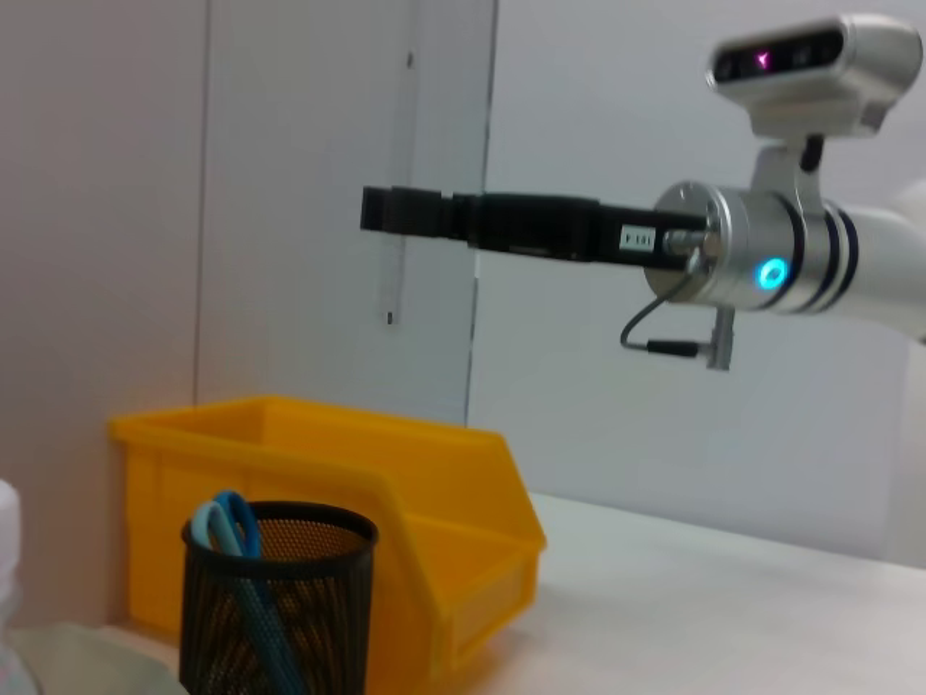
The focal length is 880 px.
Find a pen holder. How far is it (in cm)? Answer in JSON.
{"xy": [278, 603], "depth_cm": 34.5}
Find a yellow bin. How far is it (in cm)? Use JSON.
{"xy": [389, 506], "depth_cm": 41.7}
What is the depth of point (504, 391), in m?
0.899
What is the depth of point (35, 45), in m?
0.431
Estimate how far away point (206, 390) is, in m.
0.566
